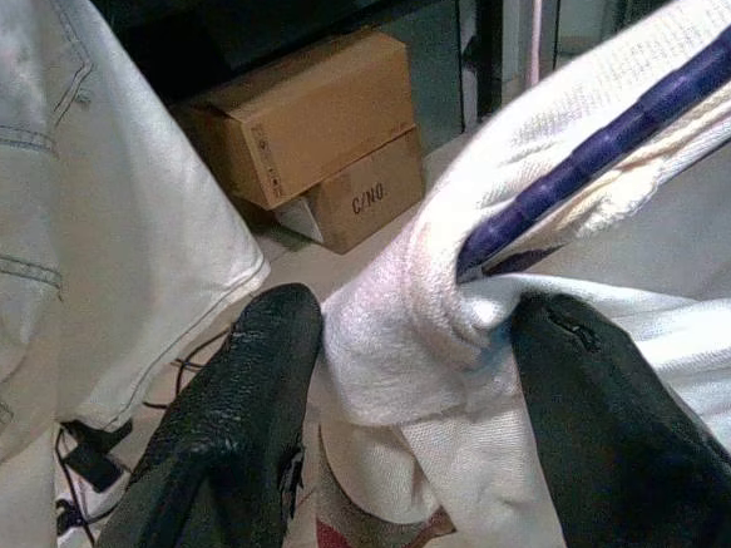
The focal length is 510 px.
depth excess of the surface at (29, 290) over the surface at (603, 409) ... 0.253 m
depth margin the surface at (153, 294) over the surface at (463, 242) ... 0.402 m
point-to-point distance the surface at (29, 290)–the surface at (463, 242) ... 0.329 m
